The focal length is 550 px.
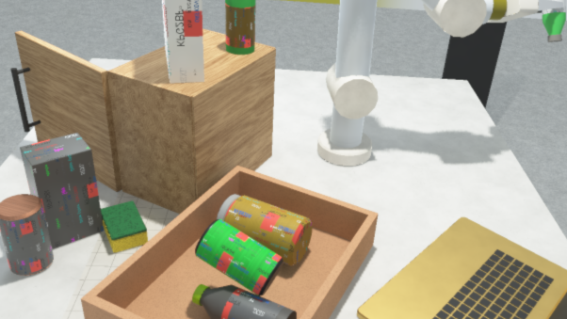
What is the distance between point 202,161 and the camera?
103.5 centimetres

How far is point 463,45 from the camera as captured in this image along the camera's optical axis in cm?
262.3

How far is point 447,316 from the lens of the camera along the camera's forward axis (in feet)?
2.894

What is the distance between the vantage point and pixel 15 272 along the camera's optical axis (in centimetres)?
95.3

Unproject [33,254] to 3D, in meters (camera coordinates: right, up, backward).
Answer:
(-0.397, -0.151, -0.937)

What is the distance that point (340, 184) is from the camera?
1.205 m

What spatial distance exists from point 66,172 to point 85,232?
0.134m

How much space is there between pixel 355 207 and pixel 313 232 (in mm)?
103

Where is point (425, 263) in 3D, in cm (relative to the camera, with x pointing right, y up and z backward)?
(25.6, -18.7, -98.7)

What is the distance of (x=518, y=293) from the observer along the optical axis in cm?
92.8

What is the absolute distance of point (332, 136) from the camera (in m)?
1.275

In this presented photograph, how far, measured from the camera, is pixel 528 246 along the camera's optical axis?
1051 millimetres

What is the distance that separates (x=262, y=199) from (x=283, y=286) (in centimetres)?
21.7

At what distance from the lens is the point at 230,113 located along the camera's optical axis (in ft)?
3.503

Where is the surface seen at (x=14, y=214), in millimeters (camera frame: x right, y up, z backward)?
(-409, -83, -897)
